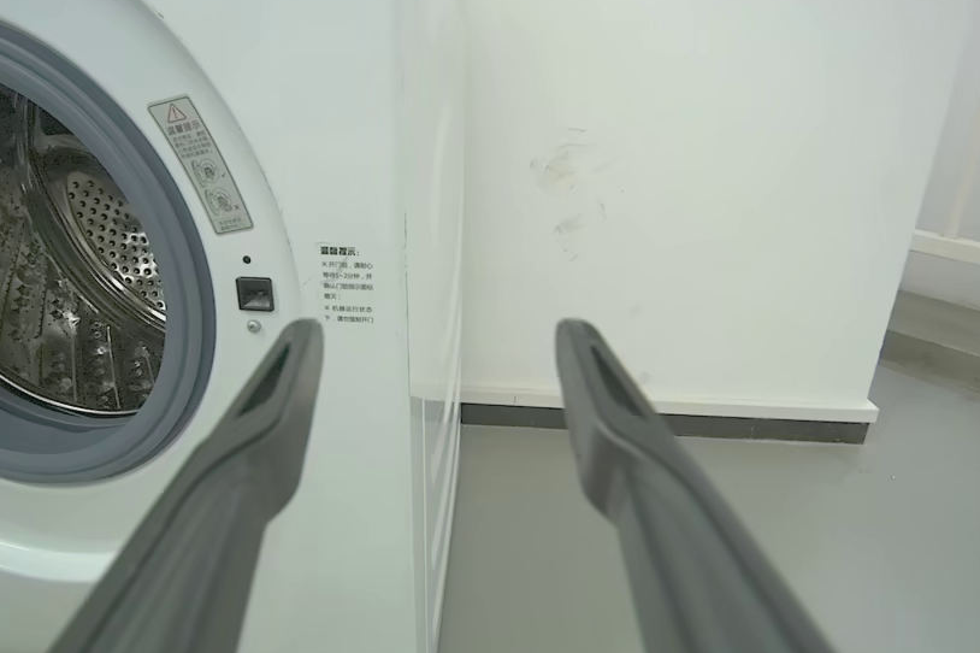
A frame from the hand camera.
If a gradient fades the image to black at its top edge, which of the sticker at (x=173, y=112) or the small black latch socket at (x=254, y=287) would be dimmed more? the sticker
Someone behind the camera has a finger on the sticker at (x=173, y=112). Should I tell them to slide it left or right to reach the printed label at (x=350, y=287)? right
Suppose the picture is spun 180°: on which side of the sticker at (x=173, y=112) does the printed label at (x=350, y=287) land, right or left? left
